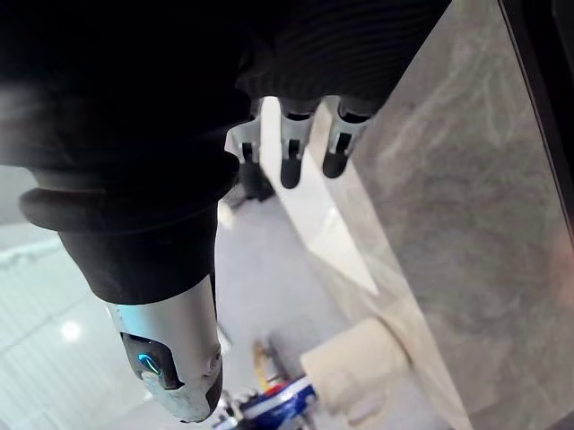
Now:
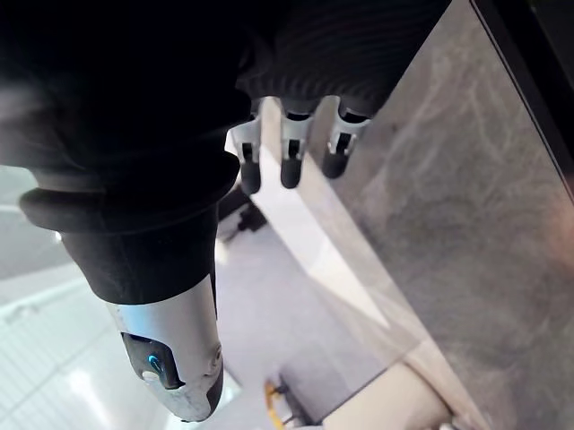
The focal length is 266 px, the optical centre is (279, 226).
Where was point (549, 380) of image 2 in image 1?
[513, 350]
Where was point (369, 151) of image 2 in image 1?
[386, 124]
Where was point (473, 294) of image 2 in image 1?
[458, 265]
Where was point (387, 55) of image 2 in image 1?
on the gripper
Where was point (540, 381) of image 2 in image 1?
[505, 350]
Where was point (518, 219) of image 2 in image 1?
[508, 204]
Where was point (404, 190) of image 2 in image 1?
[412, 164]
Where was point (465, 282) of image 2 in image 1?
[452, 253]
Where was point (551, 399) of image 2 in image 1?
[512, 368]
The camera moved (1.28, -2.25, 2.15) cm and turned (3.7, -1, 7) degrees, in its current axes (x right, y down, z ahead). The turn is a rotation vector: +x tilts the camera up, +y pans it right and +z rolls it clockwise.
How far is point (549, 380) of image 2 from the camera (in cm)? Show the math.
Match in image 1: (513, 350)
Lens distortion: too large to triangulate
Depth by eye ≈ 20.7 cm
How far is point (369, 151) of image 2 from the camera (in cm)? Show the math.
Match in image 1: (386, 124)
Lens distortion: small
Corrected for the turn = (386, 124) rotated by (-3.7, 1, -7) degrees = (377, 130)
Shift in y = 130 − 151 = -21 px
Pixels from centre = 130 − 226 = -96 px
Depth = (focal length × move down − pixels from centre × move ahead) ÷ shift = (266 × (-2.25) − (-96) × 2.15) ÷ (-21) = (-598.5 − (-206.4)) ÷ (-21) = -392.1 ÷ (-21) = 18.7 cm
